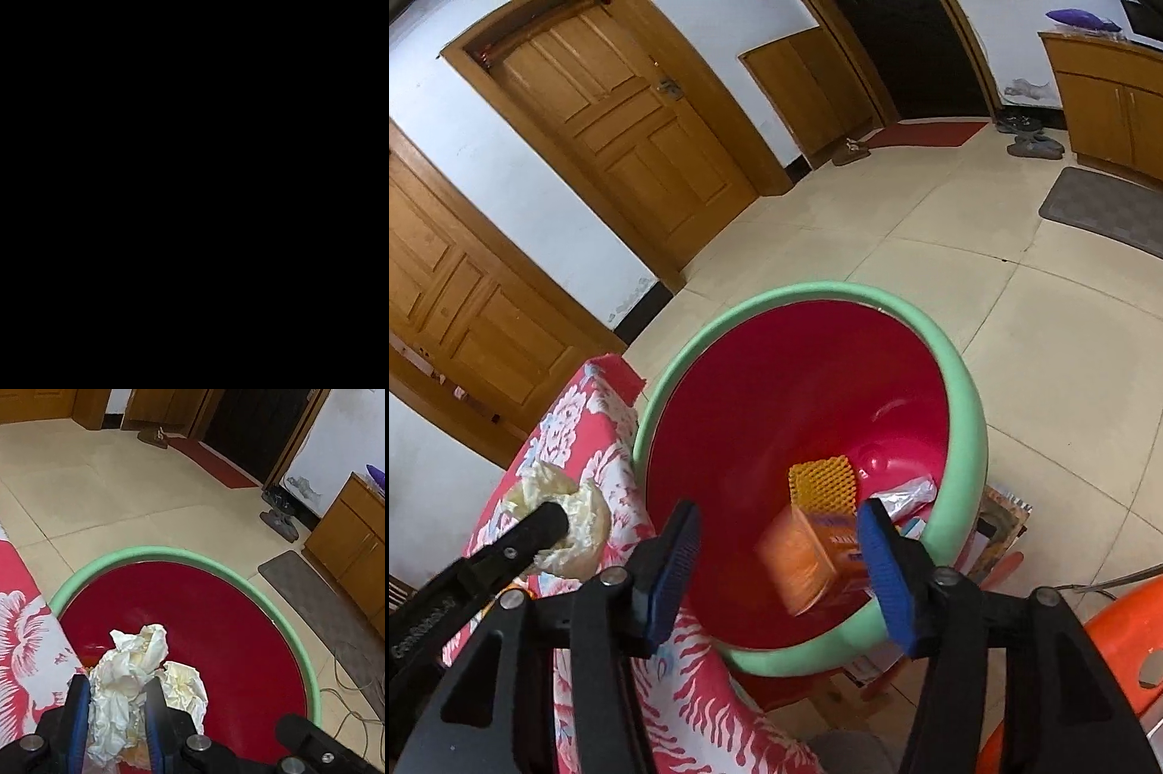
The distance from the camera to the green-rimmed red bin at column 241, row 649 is 334 mm.
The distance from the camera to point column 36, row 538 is 989 mm.
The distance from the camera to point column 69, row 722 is 77 mm.
